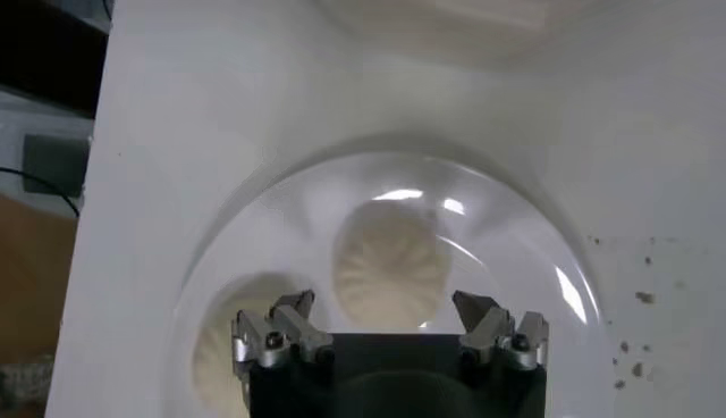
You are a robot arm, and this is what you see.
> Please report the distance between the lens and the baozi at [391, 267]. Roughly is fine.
29 cm
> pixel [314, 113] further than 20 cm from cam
Yes
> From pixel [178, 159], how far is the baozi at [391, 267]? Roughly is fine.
19 cm
